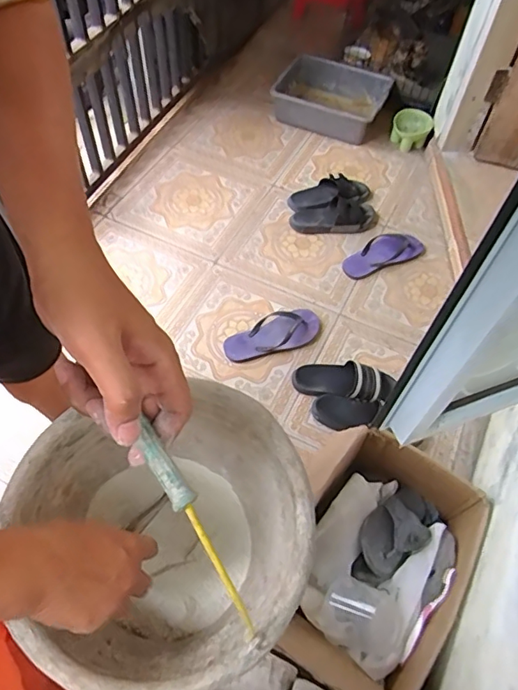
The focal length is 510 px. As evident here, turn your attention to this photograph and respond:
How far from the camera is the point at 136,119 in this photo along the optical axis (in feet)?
5.87

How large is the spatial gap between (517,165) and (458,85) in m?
0.37

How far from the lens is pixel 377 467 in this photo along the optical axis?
1.09 metres

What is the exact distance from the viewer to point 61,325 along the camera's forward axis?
27.7cm

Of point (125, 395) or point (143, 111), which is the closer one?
point (125, 395)

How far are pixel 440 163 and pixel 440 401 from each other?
5.394 feet

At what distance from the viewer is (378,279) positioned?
5.056 ft

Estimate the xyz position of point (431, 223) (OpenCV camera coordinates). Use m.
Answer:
(0.597, -0.420, 1.768)

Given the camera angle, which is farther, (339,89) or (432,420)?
(339,89)

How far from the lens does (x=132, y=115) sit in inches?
68.93

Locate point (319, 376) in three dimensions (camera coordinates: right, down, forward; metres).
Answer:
(0.155, 0.083, 1.320)

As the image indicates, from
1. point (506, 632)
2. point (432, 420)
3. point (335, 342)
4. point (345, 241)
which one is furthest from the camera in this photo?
point (345, 241)

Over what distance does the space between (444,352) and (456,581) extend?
617 millimetres

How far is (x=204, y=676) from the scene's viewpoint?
418mm

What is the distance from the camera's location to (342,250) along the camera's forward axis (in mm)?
1649

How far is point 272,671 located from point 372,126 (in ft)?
6.83

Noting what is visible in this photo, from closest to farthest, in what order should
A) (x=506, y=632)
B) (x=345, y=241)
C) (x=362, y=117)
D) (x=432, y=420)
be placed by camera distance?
(x=432, y=420) → (x=506, y=632) → (x=345, y=241) → (x=362, y=117)

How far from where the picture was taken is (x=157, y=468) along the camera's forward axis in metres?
0.31

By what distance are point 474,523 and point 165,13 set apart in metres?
1.86

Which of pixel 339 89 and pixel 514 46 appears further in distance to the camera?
pixel 339 89

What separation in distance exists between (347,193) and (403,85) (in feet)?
2.56

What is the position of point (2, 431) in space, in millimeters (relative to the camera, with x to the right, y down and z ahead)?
(-664, 224, 1298)

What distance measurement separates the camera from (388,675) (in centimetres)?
88.2
